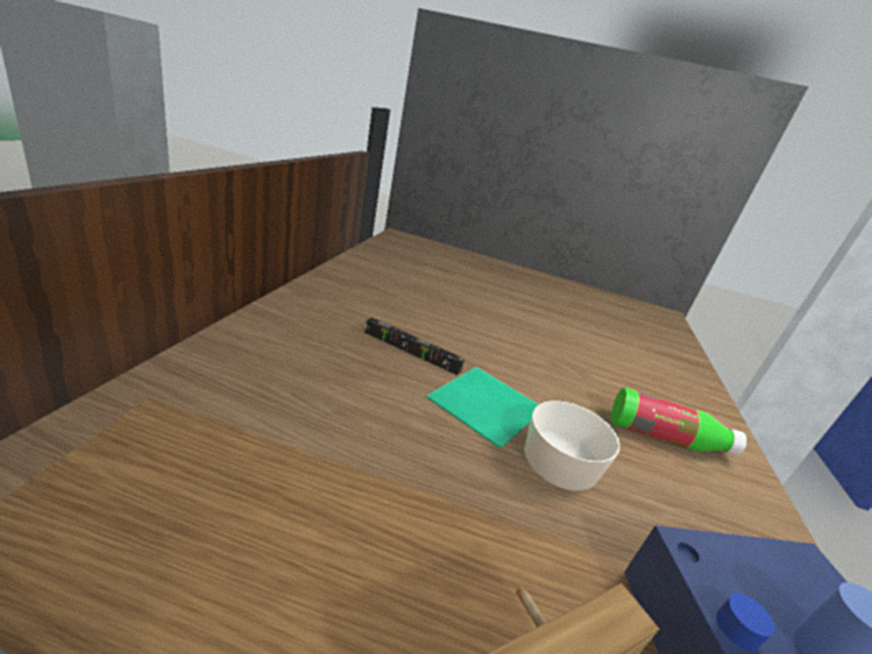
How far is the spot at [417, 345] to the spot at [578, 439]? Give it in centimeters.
24
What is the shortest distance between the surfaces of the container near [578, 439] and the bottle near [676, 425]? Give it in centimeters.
6
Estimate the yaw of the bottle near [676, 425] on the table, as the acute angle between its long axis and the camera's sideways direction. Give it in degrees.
15
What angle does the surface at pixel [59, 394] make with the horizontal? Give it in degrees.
90
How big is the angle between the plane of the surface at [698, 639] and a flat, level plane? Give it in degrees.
90
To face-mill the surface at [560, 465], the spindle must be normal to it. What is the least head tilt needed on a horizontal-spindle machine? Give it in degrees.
5
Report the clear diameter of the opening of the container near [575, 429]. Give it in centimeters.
9
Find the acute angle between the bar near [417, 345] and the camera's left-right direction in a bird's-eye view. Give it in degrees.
27
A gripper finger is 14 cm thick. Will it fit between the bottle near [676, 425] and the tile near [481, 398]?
no
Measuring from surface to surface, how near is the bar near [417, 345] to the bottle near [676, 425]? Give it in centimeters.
21
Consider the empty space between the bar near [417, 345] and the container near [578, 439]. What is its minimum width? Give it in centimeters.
13
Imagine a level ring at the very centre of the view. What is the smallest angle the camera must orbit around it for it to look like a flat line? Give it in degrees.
27
